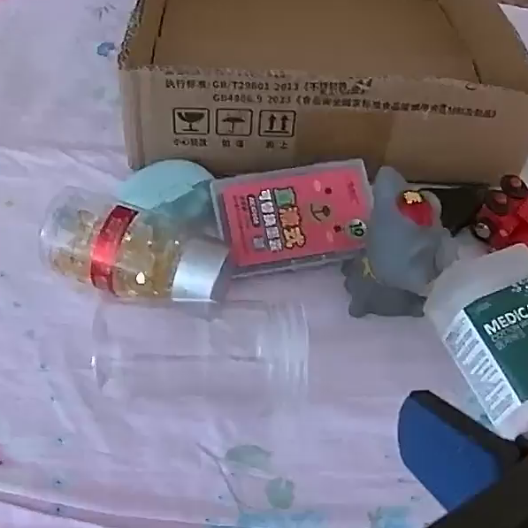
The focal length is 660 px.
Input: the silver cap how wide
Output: 0.025 m, roughly.
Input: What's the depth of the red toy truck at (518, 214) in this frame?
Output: Around 0.342 m.
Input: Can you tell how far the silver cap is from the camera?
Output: 0.301 m.
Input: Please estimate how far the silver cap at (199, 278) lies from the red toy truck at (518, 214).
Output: Around 0.191 m.
